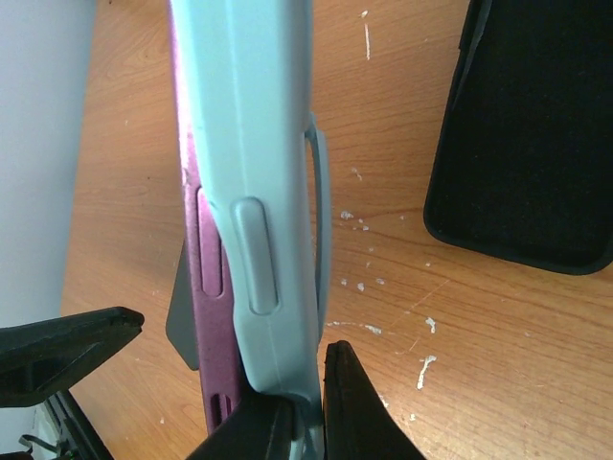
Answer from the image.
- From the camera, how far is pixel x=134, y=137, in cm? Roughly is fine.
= 48
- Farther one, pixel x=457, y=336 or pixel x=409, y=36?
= pixel x=409, y=36
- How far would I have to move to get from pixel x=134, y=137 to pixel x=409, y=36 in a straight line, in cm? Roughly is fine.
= 39
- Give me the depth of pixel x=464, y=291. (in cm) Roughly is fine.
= 17
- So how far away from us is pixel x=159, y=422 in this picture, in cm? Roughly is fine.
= 37
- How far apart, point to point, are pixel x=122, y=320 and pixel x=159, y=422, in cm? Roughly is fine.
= 31
